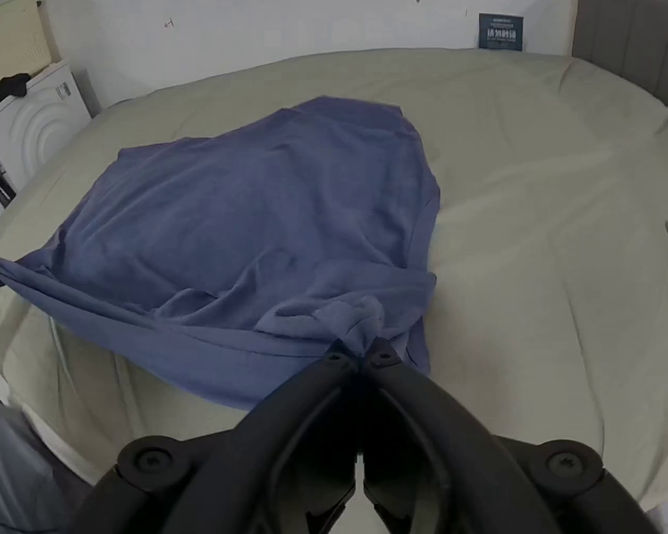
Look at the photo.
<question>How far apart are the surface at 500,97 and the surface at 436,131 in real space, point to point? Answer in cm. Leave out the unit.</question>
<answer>19.4</answer>
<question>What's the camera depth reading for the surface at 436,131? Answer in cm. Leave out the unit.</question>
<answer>39.0</answer>
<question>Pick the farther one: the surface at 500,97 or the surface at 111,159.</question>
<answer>surface at 111,159</answer>
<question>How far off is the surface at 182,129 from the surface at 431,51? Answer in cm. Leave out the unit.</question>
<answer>75.3</answer>
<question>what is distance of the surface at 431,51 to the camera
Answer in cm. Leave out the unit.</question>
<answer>71.9</answer>
